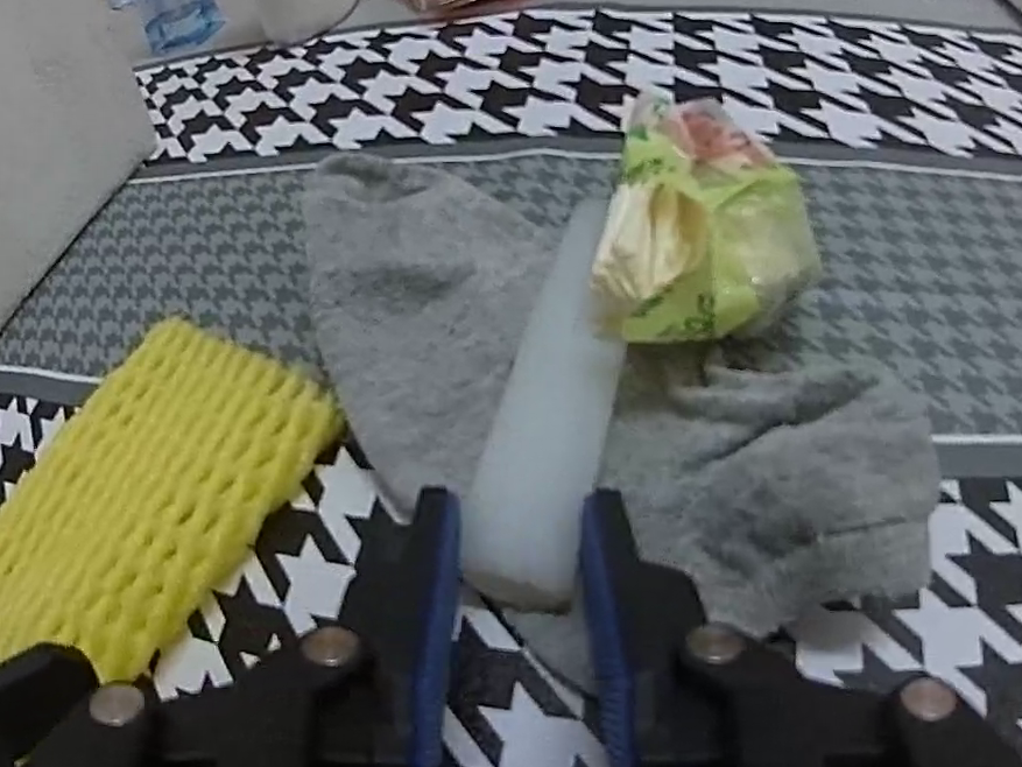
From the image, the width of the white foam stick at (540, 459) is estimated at 2.2 cm.
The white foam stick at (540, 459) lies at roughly 13.1 cm from the camera.
